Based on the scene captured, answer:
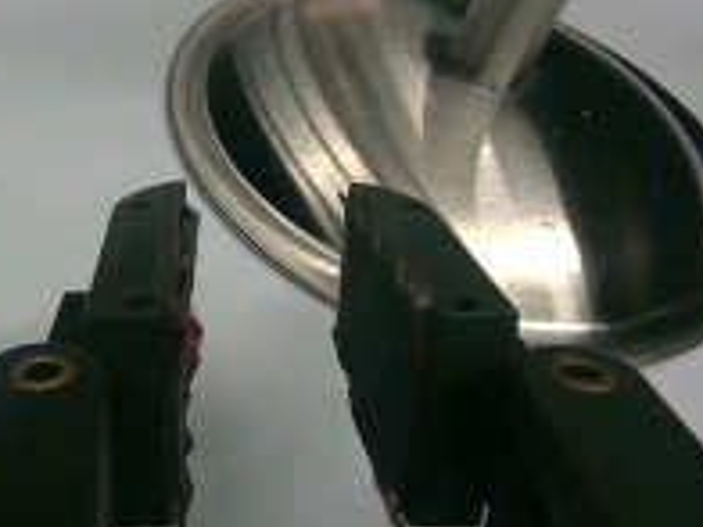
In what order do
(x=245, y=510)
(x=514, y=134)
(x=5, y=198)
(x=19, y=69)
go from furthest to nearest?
(x=514, y=134)
(x=19, y=69)
(x=5, y=198)
(x=245, y=510)

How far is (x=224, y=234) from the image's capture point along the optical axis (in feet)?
0.531

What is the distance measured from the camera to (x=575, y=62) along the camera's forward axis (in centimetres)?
22.3

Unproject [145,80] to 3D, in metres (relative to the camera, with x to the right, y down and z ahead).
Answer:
(-0.052, -0.046, 0.188)

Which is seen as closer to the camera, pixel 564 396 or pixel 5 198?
pixel 564 396

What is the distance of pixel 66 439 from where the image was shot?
0.193ft

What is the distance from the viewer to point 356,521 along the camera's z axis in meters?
0.129

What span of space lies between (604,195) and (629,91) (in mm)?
41

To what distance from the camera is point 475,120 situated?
19.8 cm

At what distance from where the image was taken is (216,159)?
6.72 inches

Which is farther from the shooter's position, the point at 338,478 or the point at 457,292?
the point at 338,478

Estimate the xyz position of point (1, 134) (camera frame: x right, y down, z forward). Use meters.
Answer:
(-0.078, -0.029, 0.162)

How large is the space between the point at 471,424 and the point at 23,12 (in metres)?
0.171

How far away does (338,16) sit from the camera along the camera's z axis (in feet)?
0.728

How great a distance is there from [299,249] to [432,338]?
3.37 inches

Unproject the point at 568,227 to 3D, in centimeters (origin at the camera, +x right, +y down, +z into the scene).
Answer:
(4.7, -0.8, 18.7)

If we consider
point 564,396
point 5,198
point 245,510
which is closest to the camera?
point 564,396

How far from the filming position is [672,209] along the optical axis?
201mm

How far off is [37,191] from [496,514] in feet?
0.382

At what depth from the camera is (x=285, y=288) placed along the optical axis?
6.17 inches

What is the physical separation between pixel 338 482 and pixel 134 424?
6.6 cm

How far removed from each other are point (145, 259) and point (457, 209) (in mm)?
114
